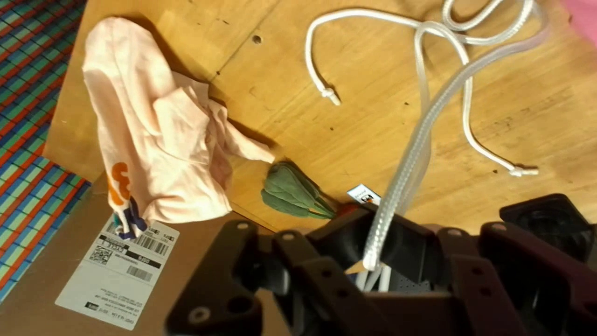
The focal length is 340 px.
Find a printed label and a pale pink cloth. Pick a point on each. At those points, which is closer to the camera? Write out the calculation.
Printed label: at (108, 287), depth ≈ 46.5 cm
Pale pink cloth: at (166, 132), depth ≈ 37.1 cm
Compare the depths: 37.1 < 46.5
Closer: pale pink cloth
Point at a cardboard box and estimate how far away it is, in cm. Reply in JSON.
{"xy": [31, 316], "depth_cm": 41.0}
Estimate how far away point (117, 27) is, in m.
0.354
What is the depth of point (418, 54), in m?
0.313
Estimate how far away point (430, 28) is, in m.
0.292
